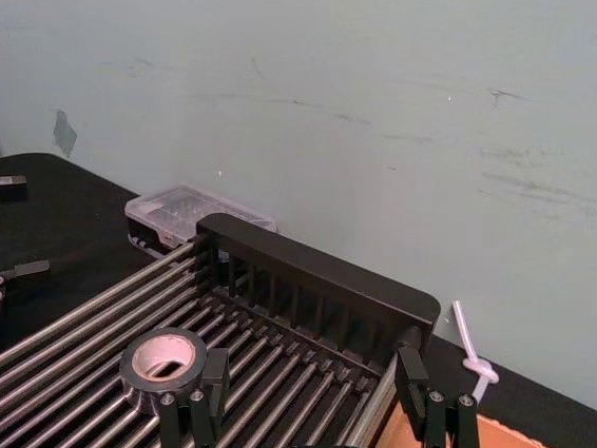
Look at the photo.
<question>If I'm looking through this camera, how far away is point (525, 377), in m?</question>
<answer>Around 0.361 m.</answer>
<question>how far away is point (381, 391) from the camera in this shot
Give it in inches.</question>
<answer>About 9.2 in from the camera.</answer>
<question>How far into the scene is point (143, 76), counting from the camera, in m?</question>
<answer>Maybe 0.512 m.</answer>
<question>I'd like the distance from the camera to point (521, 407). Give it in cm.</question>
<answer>32.2 cm from the camera.</answer>
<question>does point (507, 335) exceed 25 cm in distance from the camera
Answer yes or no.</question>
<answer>Yes</answer>
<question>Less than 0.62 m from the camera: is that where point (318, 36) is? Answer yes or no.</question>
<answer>Yes</answer>
